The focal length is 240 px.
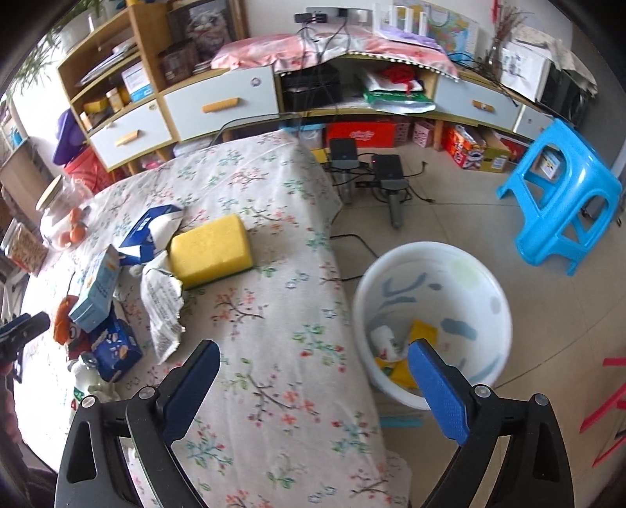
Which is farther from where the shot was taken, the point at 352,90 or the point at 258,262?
the point at 352,90

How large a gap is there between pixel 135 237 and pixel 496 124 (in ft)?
4.132

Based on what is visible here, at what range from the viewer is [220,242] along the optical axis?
229mm

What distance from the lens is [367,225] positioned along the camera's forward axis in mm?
676

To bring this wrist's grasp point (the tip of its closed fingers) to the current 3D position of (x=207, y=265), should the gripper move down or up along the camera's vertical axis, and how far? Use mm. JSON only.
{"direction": "up", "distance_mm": 46}

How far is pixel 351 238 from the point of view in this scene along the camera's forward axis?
658 mm

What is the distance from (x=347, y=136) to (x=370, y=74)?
279 millimetres

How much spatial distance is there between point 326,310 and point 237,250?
102 mm

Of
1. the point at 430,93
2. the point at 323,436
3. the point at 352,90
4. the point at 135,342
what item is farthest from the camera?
the point at 352,90

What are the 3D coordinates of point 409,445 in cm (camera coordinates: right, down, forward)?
(20.5, 36.6, 39.3)

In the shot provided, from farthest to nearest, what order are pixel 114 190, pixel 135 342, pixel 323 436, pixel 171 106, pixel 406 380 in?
pixel 171 106
pixel 114 190
pixel 406 380
pixel 135 342
pixel 323 436

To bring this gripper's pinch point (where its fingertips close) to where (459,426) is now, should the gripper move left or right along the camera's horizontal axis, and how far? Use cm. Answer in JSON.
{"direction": "right", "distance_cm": 4.5}

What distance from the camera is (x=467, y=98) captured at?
23.02 inches

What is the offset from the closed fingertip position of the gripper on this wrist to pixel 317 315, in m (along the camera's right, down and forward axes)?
(0.002, 0.000, 0.089)

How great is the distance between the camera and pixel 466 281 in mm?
269

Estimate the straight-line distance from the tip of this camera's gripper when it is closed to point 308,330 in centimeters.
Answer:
8.3

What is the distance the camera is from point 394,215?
0.645 m

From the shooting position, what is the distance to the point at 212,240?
0.758 feet

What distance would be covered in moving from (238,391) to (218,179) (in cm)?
29.6

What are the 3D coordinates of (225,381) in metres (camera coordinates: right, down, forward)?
(-0.079, 0.095, 0.190)

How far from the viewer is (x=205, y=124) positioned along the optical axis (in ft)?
2.084

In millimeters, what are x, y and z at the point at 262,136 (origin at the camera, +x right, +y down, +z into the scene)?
(-94, -252, 378)

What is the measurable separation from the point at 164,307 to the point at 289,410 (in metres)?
0.148

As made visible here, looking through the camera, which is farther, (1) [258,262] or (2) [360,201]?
(2) [360,201]

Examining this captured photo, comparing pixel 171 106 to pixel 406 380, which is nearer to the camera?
pixel 406 380

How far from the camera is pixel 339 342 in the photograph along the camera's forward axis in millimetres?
205

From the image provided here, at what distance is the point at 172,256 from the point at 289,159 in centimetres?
22.4
